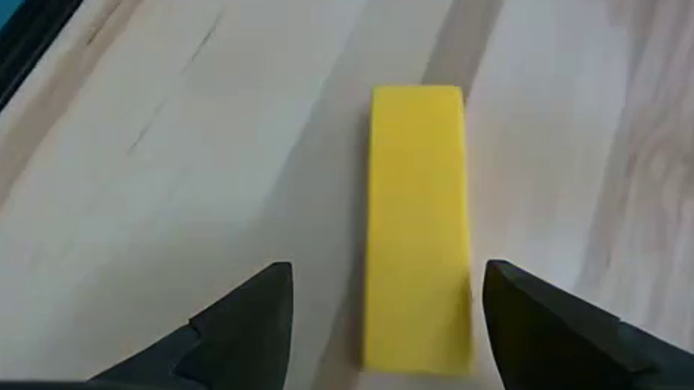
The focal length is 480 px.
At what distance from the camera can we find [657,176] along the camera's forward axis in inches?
5.30

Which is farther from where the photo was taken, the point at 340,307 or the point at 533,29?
the point at 533,29

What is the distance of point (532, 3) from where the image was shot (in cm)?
15.9

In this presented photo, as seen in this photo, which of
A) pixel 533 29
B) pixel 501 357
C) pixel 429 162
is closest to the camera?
pixel 501 357

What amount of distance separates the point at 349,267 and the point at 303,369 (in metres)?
0.029

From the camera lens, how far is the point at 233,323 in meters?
0.075

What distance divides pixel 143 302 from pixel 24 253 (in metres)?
0.041

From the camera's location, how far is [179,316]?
12.8 cm

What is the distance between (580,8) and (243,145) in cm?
11.6

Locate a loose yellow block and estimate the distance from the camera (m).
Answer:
[417,227], 0.117 m

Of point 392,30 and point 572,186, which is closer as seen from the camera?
point 572,186

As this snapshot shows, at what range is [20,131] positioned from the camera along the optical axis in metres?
0.153

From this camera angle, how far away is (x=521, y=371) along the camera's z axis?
8.7 cm

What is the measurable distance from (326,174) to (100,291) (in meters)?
0.071

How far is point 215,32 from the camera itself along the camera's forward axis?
0.163m

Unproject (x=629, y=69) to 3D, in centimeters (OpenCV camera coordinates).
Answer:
(8.6, -3.8, 14.8)

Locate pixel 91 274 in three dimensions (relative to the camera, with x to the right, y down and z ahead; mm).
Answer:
(-72, 22, 134)

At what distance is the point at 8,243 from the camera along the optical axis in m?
0.139
